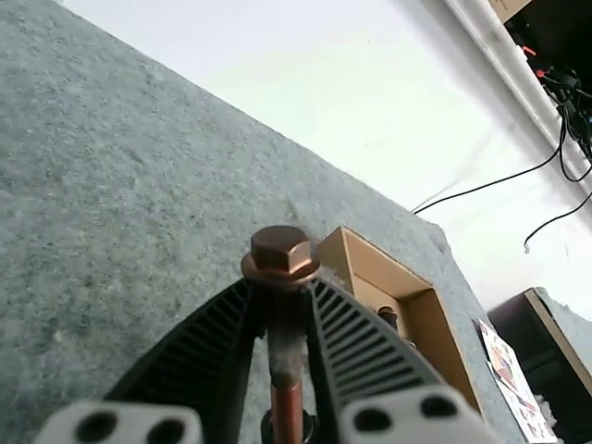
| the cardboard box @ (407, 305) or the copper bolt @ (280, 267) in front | copper bolt |
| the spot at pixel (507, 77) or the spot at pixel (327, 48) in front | spot at pixel (327, 48) |
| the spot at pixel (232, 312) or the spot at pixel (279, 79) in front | spot at pixel (232, 312) |
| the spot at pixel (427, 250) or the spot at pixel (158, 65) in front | spot at pixel (158, 65) |
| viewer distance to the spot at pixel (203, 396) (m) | 0.09 |
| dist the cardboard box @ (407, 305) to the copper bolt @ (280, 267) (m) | 0.39 |
